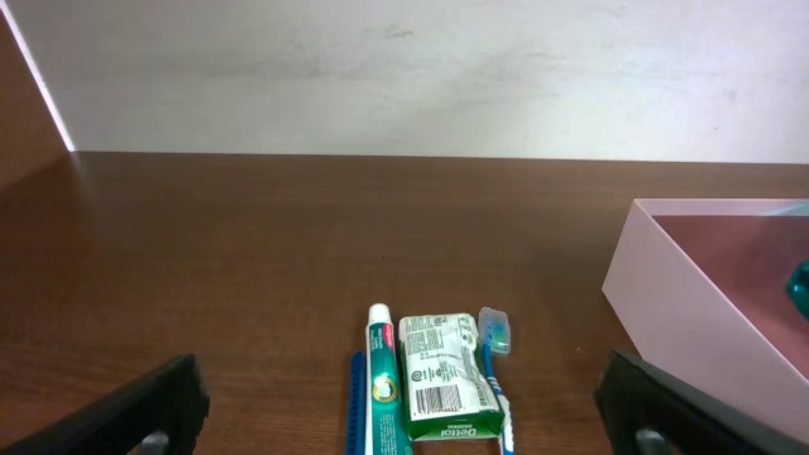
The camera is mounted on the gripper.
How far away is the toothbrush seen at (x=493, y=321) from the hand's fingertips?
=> 0.237 metres
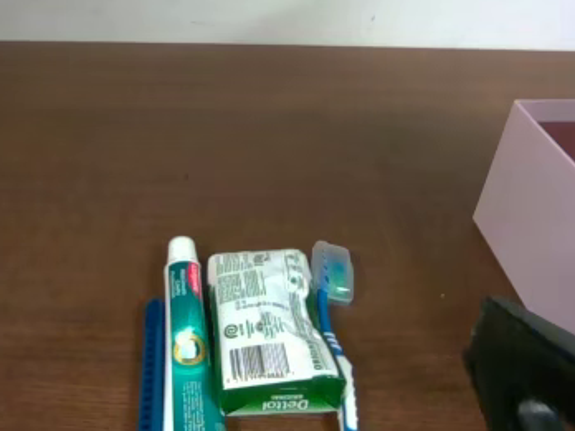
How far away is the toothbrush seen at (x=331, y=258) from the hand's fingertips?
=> 0.239 metres
